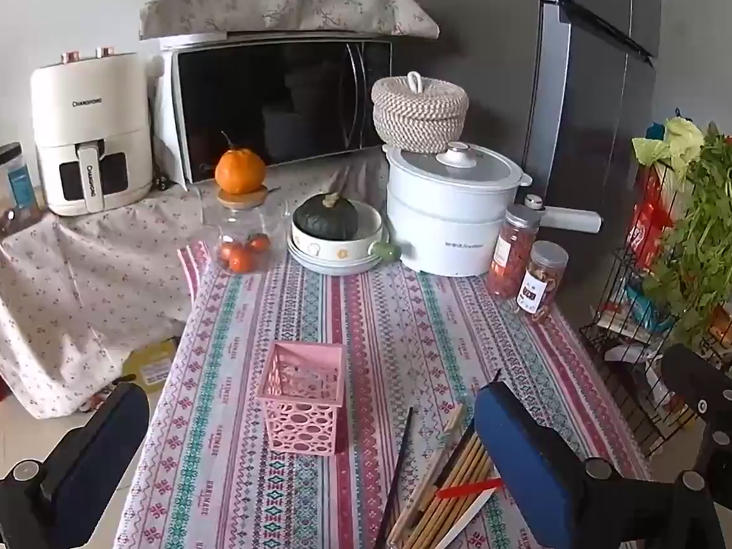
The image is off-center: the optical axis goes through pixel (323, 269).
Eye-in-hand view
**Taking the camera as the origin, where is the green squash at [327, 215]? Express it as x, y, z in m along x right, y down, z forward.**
(0.022, -0.093, 0.634)

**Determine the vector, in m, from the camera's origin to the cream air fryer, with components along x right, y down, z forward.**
(-0.396, -0.248, 0.593)

